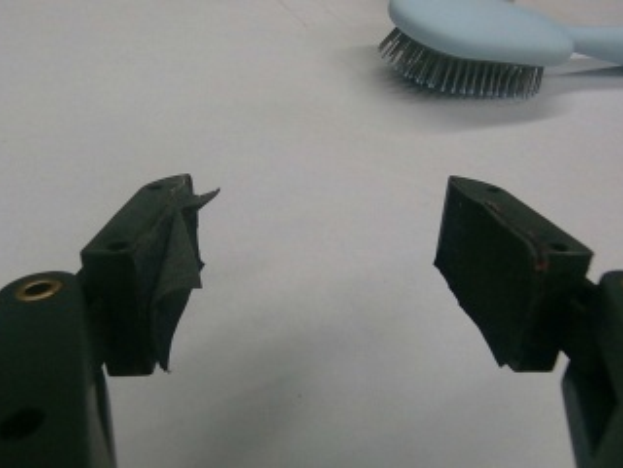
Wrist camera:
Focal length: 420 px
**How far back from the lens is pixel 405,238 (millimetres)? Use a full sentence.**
The distance from the camera to pixel 405,238 comes out to 177 mm.

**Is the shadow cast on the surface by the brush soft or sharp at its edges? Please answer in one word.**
Soft

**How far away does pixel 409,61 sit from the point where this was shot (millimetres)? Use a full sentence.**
The scene depth at pixel 409,61 is 252 mm.

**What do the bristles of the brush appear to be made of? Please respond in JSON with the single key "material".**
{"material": "metal"}

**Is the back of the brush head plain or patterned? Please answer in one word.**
Plain

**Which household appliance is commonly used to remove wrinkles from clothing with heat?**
A clothes iron

